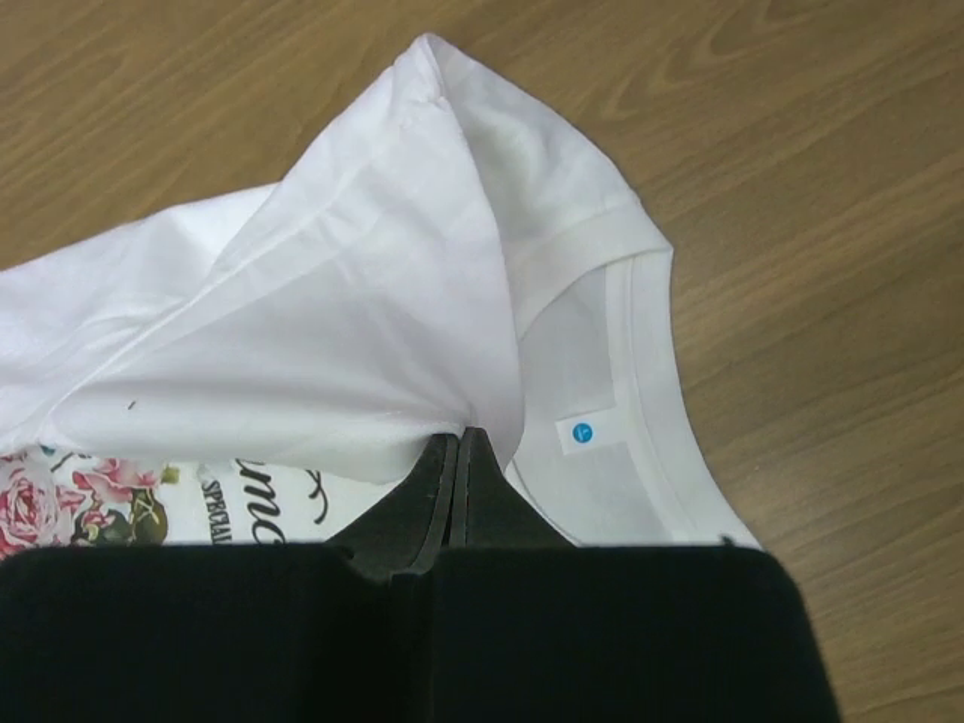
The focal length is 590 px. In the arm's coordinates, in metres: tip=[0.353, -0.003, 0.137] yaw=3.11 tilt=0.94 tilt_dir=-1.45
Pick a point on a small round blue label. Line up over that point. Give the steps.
Small round blue label: at (580, 433)
Spot straight below the gripper: (506, 427)
Gap right in the image ≈ 0.024 m
Gap up in the image ≈ -0.005 m
Image right, in the arm's axes = (cos(yaw), sin(yaw)) = (cos(3.11), sin(3.11)) = (-1.000, 0.032)
Image up, in the arm's axes = (-sin(yaw), cos(yaw)) = (-0.032, -1.000)
Move = gap right · image right + gap up · image up = 0.024 · (-1.000, 0.032) + (-0.005) · (-0.032, -1.000) = (-0.024, 0.006) m
Target = tip + move = (0.353, -0.003) + (-0.024, 0.006) = (0.329, 0.003) m
Distance to move = √((-0.024)² + 0.006²) = 0.025 m
Already lined up (within 0.02 m)? 0.025 ≥ 0.02, so no
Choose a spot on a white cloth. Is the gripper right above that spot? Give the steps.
White cloth: at (454, 255)
Spot straight below the gripper: (506, 427)
Gap right in the image ≈ -0.019 m
Gap up in the image ≈ 0.063 m
Image right, in the arm's axes = (cos(yaw), sin(yaw)) = (cos(3.11), sin(3.11)) = (-1.000, 0.032)
Image up, in the arm's axes = (-sin(yaw), cos(yaw)) = (-0.032, -1.000)
Move = gap right · image right + gap up · image up = -0.019 · (-1.000, 0.032) + 0.063 · (-0.032, -1.000) = (0.017, -0.064) m
Target = tip + move = (0.353, -0.003) + (0.017, -0.064) = (0.370, -0.067) m
Distance to move = √(0.017² + (-0.064)²) = 0.066 m
Lined up (within 0.02 m)? 0.066 ≥ 0.02, so no
